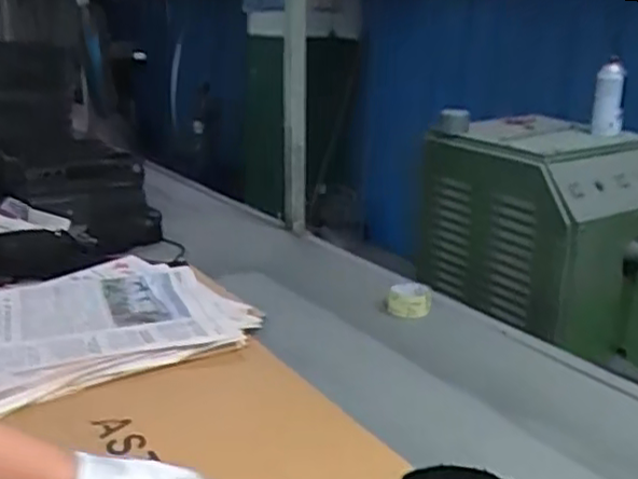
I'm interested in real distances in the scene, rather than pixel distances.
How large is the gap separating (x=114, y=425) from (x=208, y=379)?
0.17m

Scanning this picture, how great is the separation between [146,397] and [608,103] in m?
1.18

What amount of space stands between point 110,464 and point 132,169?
3.909 feet

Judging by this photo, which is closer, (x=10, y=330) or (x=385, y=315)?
(x=10, y=330)

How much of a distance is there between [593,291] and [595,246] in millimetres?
112

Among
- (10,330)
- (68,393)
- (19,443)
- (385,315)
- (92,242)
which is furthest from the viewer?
(92,242)

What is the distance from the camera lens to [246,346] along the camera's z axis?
115.3cm

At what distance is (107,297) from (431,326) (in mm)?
619

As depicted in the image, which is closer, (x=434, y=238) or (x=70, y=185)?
(x=434, y=238)

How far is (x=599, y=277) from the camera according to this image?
1.48 metres

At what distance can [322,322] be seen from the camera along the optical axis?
1299 millimetres

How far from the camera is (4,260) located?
1.42 meters

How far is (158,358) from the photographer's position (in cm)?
110.0

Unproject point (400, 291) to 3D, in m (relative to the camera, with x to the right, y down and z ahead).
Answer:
(0.161, 0.104, 1.403)

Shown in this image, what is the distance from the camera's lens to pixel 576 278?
1.45 meters

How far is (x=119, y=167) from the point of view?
5.730ft

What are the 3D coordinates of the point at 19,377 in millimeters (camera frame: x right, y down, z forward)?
(-438, 201, 1033)

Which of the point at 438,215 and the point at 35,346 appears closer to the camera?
the point at 35,346

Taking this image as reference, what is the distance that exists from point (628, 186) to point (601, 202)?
0.231 ft

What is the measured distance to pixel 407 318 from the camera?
1.37 metres

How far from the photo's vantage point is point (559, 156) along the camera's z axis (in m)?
1.45

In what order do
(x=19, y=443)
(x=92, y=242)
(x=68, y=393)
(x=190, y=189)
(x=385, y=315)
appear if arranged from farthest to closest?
(x=190, y=189) → (x=92, y=242) → (x=385, y=315) → (x=68, y=393) → (x=19, y=443)

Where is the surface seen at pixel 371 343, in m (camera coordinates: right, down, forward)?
(0.091, 0.182, 1.237)
